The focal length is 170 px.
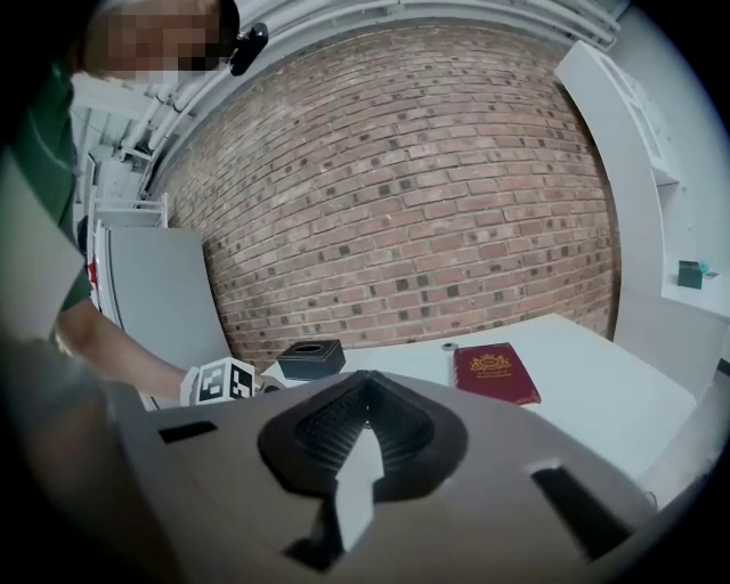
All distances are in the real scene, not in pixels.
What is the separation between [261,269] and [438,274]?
76.8 centimetres

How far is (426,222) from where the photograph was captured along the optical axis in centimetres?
56.8

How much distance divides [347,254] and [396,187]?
0.307 meters

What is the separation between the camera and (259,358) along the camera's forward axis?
852 mm

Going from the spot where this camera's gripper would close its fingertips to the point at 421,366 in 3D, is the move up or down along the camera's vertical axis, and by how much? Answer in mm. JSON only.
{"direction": "down", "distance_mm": 185}

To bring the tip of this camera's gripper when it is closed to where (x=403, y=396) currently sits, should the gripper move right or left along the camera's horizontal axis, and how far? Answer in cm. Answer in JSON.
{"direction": "right", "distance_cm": 2.5}

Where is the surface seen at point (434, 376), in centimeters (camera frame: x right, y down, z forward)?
(18.2, 24.1, 41.8)

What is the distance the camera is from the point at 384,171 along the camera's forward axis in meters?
0.560

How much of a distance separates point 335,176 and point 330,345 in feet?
2.062

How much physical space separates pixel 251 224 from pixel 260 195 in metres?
0.142

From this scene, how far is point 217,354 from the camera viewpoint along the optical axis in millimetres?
717

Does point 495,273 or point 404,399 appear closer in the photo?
point 404,399

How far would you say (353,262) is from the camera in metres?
0.646

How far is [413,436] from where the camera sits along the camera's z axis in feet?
0.204

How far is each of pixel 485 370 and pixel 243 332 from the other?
110.0 centimetres

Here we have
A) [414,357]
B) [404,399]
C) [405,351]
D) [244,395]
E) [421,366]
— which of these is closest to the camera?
[404,399]

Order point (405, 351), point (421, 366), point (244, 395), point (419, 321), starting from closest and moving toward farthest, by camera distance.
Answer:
point (244, 395), point (421, 366), point (405, 351), point (419, 321)

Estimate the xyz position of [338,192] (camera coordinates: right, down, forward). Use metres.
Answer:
(-0.109, -0.368, 0.607)

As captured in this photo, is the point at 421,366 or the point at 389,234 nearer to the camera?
the point at 421,366

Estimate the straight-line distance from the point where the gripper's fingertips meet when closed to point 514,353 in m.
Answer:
0.451

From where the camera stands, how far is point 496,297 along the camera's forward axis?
558 mm

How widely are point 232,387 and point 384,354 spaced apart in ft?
1.666

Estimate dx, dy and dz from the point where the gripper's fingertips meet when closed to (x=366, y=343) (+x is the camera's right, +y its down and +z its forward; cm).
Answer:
(0.8, 17.9, 58.8)

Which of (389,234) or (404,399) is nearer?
(404,399)

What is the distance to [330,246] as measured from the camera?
65.2 cm

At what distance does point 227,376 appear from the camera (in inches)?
7.09

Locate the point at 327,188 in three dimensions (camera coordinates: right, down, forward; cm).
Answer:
(-15.1, -38.8, 61.2)
